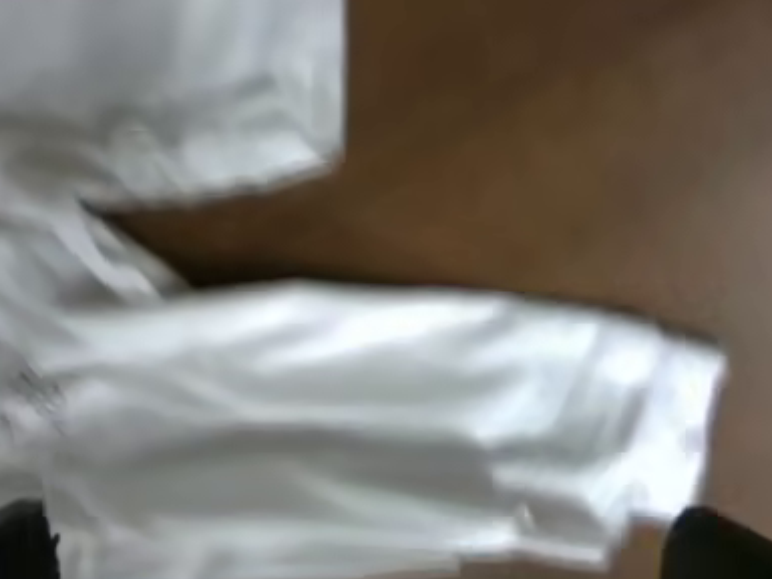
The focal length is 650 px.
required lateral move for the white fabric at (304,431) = left
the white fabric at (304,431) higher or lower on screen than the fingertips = higher
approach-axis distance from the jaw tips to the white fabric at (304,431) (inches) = 8.3
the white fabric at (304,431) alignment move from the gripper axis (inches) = 1.2 to the left, 5.3 down
